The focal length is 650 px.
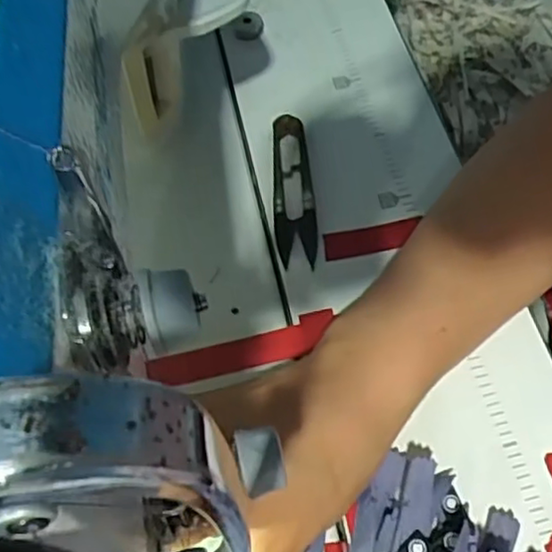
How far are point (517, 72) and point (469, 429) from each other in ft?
2.187

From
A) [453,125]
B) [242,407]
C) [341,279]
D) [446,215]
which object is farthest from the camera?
[453,125]

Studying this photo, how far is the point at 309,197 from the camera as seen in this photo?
365mm

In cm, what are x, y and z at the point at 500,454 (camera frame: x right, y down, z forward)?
(10.2, 8.1, 29.0)

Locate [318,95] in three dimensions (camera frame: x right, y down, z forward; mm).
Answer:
(27, -115, 413)

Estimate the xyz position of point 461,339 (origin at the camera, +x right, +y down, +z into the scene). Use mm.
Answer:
(79, 27, 273)

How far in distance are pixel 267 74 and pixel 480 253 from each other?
20.6 centimetres

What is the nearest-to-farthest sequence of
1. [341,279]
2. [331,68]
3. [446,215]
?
[446,215], [341,279], [331,68]

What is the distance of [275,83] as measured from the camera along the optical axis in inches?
16.41

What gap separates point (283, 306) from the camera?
0.336m

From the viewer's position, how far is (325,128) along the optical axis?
0.399 metres

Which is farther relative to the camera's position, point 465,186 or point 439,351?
point 465,186

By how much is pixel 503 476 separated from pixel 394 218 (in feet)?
0.484

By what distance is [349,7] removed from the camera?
46.1cm

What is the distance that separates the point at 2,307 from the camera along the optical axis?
0.099 meters

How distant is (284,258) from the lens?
34.9cm

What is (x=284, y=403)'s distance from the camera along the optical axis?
253mm

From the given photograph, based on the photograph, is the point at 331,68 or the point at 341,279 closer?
the point at 341,279

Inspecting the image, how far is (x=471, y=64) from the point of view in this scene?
83.4cm

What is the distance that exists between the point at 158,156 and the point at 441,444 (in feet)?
0.723

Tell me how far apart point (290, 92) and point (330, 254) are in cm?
12.2

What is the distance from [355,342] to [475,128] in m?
0.626
